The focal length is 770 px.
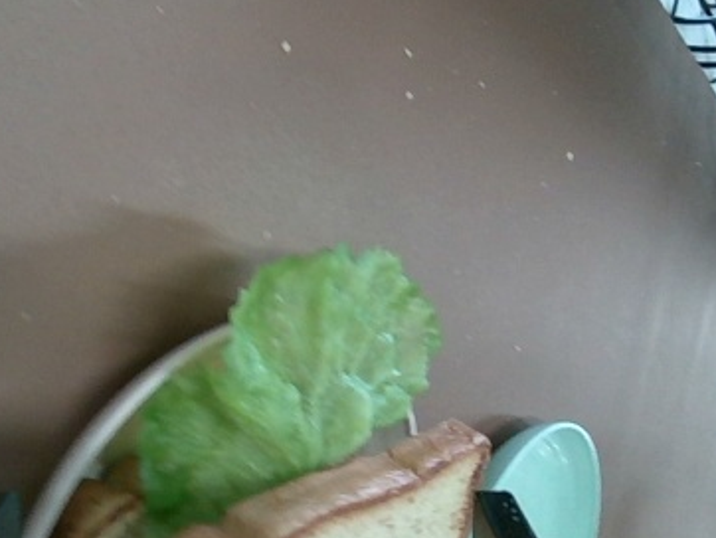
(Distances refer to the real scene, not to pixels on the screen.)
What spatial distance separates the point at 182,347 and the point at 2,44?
0.345 feet

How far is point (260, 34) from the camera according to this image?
0.269m

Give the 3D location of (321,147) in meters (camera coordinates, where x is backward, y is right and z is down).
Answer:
(-0.305, -0.015, -0.049)

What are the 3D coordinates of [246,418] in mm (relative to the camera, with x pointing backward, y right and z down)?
(-241, -35, 47)

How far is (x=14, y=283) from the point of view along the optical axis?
214 millimetres

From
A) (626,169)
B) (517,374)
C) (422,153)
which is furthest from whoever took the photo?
(626,169)

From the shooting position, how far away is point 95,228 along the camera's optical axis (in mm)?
232

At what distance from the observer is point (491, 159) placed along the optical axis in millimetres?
412

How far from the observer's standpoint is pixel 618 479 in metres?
0.668

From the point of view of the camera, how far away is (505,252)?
1.450 feet

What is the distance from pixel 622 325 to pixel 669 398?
0.176 metres

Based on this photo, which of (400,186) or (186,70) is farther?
(400,186)

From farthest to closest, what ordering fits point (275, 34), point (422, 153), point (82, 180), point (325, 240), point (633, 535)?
point (633, 535) > point (422, 153) > point (325, 240) > point (275, 34) > point (82, 180)

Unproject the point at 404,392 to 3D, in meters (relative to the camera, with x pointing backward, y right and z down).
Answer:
(-0.294, 0.017, 0.046)

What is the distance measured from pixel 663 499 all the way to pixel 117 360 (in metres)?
0.687

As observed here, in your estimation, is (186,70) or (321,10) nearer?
(186,70)

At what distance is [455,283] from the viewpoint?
0.405m

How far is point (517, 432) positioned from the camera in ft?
1.623

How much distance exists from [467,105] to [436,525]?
0.705 ft

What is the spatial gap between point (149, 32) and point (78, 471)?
5.28 inches

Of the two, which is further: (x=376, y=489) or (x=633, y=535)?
(x=633, y=535)

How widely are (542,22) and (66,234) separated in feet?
1.016

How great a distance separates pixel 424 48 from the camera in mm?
348
